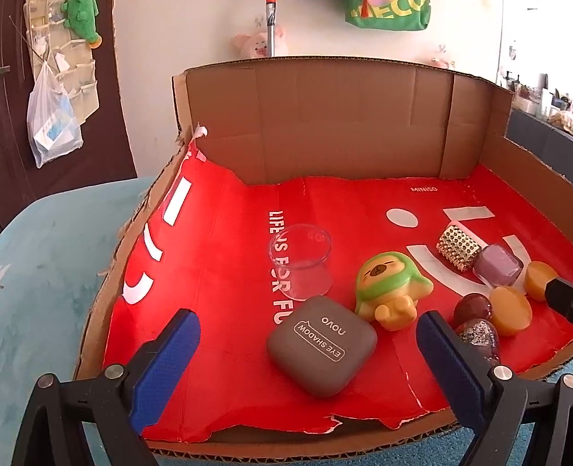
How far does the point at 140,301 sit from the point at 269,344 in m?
0.07

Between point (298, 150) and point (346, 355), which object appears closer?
point (346, 355)

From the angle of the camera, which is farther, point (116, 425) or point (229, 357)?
point (229, 357)

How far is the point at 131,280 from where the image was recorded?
0.427ft

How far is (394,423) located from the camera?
0.09 meters

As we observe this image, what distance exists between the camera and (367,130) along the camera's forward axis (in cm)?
27.4

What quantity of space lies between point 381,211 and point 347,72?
141 mm

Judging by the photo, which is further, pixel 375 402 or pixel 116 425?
pixel 375 402

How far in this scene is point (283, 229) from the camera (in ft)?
0.79

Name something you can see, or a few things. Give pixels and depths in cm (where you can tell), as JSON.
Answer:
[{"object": "teal blanket", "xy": [38, 290]}, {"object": "grey eye shadow case", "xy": [321, 347], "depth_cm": 13.0}, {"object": "gold studded cylinder", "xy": [458, 247], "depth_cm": 18.2}, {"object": "purple nail polish bottle", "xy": [497, 265], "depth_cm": 16.4}, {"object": "clear glass cup", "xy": [302, 267]}, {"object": "red-lined cardboard tray", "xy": [219, 236], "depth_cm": 21.4}]

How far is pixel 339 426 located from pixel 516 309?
137 millimetres

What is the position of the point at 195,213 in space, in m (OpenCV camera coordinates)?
(-0.073, -0.016, 0.217)

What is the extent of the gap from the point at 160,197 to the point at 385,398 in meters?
0.18

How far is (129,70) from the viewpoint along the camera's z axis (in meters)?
0.94

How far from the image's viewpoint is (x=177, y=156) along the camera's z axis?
21.6 centimetres

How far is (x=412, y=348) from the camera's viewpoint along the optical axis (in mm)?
141

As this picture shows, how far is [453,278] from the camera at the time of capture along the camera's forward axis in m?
0.18

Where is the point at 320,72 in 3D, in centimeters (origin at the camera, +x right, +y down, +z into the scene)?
(3.1, -15.4, 23.5)
